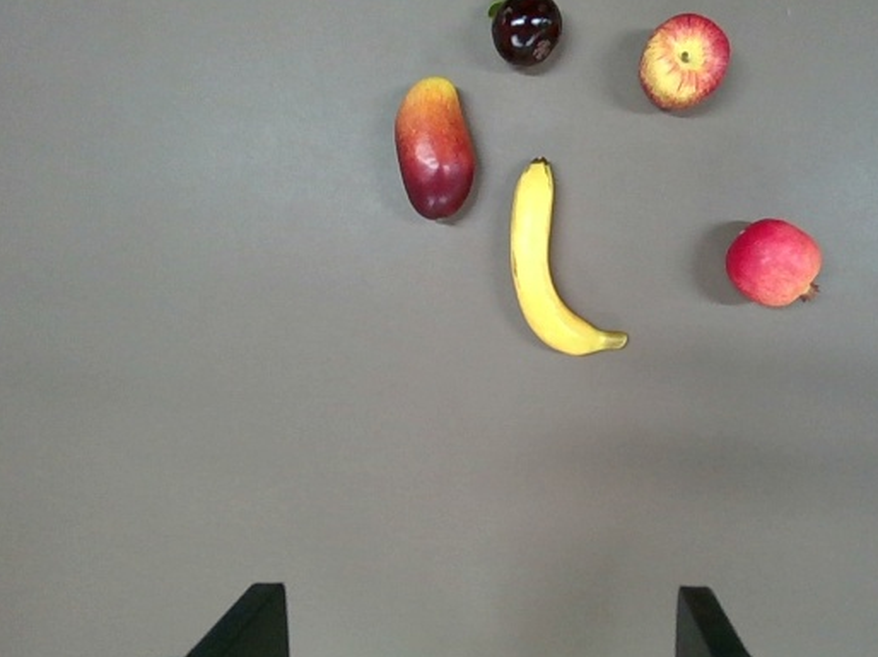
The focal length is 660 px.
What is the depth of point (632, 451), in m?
0.68
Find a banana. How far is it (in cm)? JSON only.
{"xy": [564, 330], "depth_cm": 62.3}
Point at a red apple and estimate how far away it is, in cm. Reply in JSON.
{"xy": [685, 55], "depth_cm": 54.1}
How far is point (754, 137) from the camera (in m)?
0.61
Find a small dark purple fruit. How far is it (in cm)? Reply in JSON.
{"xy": [526, 26], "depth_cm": 55.5}
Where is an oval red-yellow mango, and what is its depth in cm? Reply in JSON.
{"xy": [436, 151], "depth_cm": 57.3}
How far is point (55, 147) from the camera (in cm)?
63.8
